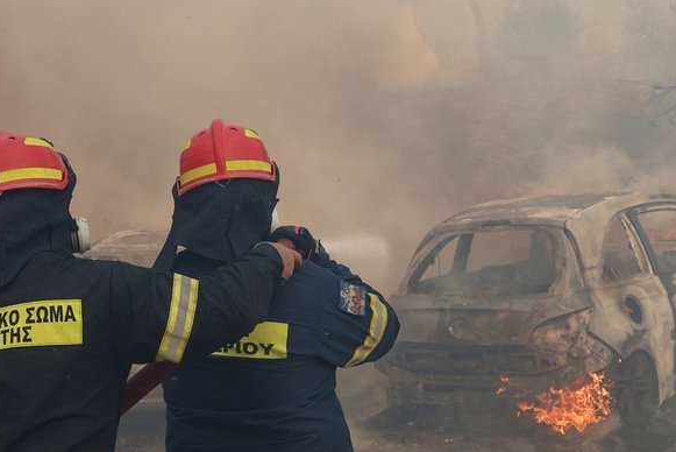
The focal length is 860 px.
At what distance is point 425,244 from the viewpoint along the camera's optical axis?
6933 millimetres

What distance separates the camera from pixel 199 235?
2580mm

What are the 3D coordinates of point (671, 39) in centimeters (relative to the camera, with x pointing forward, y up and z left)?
(2250, 477, -849)

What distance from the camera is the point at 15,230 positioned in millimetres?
2188

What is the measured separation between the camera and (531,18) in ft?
97.9

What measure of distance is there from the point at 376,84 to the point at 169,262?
623 inches

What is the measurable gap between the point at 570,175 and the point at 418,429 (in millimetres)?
7755

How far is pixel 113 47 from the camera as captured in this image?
1431cm

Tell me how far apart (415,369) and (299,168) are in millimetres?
8152

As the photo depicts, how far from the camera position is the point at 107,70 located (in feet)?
46.3

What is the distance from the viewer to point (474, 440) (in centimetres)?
636

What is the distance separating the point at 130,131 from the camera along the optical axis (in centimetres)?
1403

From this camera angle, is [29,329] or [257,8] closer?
[29,329]

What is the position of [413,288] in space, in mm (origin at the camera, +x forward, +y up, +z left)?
(6697, -483, -582)

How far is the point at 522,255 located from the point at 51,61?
25.7 feet

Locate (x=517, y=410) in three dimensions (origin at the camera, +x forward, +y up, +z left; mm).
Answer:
(5905, -1253, -1211)

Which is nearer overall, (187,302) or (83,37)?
(187,302)

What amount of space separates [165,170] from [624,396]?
9.53 m

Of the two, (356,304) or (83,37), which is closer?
(356,304)

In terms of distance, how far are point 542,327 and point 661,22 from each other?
2177 centimetres

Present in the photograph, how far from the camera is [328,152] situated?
14418 millimetres

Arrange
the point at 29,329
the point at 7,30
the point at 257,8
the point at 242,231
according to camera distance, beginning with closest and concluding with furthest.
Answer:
the point at 29,329, the point at 242,231, the point at 7,30, the point at 257,8

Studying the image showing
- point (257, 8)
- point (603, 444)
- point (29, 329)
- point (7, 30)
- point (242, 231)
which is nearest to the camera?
point (29, 329)
